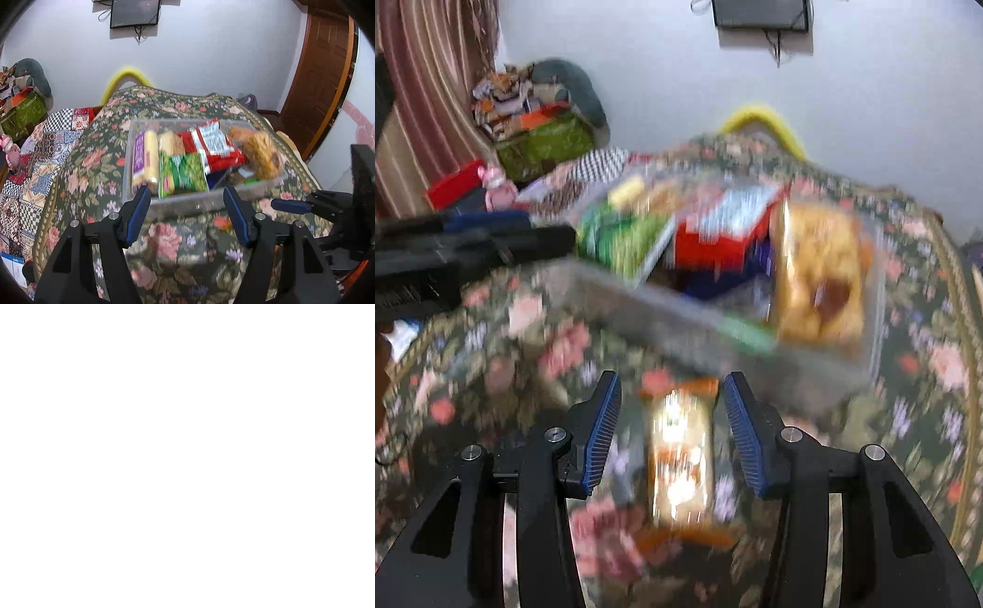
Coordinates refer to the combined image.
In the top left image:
Depth-wise, of the red pack near (216, 145) and the spot at (172, 58), the nearer is the red pack near (216, 145).
Of the spot at (160, 169) and the spot at (295, 229), the one in front from the camera's view is the spot at (295, 229).
In the real scene, the red pack near (216, 145) and the spot at (295, 229) are separated by 16.4 centimeters, point to point.
The distance between the lens and the floral cloth near (163, 252) is 16.2 centimeters.
In camera coordinates, the spot at (170, 98) has a depth of 54.8 centimeters.
Of the spot at (279, 45) and the spot at (100, 121), the one farther from the camera is the spot at (279, 45).
